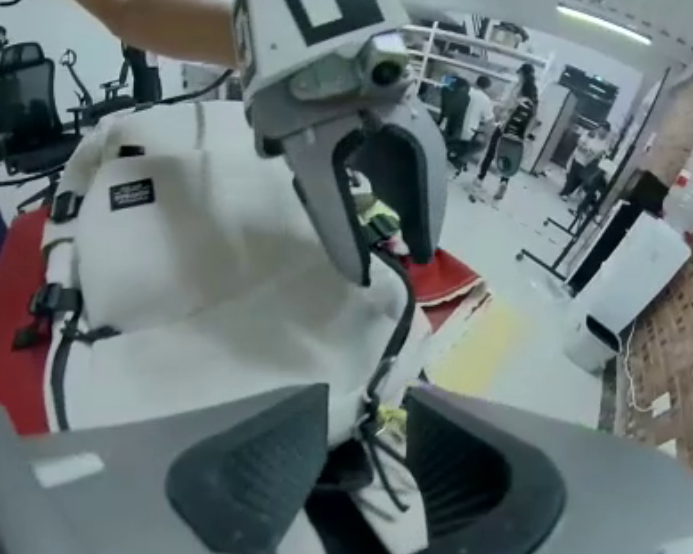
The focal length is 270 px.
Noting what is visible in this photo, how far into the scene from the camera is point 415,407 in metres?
0.099

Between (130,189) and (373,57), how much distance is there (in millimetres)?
256

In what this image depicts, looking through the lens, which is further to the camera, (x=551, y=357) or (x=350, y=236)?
(x=551, y=357)

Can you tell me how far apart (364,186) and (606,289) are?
1.575m

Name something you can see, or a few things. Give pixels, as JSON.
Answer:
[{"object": "black zipper cord", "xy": [373, 426]}]

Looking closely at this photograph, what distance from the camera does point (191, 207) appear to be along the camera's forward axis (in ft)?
0.825

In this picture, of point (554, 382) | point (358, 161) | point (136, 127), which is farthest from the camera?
point (554, 382)

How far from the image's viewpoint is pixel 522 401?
104.4 cm

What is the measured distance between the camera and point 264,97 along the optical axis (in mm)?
128

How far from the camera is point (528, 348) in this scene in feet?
4.173

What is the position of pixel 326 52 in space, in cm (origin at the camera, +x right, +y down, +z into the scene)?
(-1.1, -10.6, 10.4)

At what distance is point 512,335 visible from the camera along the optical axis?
1.334 m

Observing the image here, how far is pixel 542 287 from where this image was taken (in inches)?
66.05

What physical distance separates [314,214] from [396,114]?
0.080 meters

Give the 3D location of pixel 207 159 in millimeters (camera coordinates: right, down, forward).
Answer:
(-155, -126, 265)

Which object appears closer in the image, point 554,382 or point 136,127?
point 136,127

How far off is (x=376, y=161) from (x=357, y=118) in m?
0.051

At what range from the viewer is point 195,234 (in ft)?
0.819
